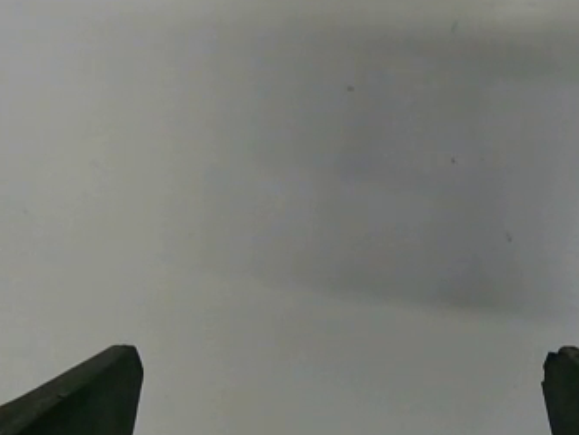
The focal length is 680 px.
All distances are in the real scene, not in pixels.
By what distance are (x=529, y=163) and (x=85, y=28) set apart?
0.172 m

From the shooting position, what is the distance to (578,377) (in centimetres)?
12.1

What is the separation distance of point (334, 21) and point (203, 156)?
0.075 meters

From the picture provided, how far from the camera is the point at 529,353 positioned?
248 millimetres

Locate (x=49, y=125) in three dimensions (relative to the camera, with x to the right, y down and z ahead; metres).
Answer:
(-0.099, -0.038, 0.294)

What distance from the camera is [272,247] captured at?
0.901 ft

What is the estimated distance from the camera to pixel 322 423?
300mm

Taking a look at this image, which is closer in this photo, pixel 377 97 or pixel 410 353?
pixel 377 97

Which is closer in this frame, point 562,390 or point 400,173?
point 562,390

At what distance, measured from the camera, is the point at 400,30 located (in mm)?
223

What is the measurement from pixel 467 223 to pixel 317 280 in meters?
0.066

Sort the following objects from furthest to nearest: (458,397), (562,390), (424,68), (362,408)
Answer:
(362,408) > (458,397) > (424,68) > (562,390)

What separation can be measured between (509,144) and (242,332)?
0.460ft

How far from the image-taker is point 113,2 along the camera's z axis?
26.1 centimetres

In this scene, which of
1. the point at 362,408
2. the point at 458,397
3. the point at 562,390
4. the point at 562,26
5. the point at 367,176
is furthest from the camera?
the point at 362,408

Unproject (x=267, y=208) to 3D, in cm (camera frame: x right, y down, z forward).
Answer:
(-0.8, -0.3, 26.9)

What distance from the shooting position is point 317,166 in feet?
0.831

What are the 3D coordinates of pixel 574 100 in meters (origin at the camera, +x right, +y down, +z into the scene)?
(0.090, -0.037, 0.210)

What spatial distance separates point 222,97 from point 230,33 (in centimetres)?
2.4

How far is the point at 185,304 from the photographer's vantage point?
303mm

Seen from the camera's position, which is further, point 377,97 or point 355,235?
point 355,235

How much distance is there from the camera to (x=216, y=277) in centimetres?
29.1

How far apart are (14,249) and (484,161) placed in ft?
0.729
